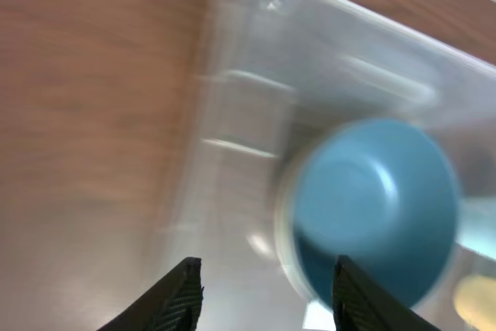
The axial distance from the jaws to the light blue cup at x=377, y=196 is 19.1 cm.
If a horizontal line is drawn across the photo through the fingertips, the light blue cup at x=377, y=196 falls above it.
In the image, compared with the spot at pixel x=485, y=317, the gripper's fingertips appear higher.
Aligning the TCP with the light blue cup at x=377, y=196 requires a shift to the right.
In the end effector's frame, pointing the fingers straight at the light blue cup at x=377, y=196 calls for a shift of 12.2 cm right and 9.1 cm down.
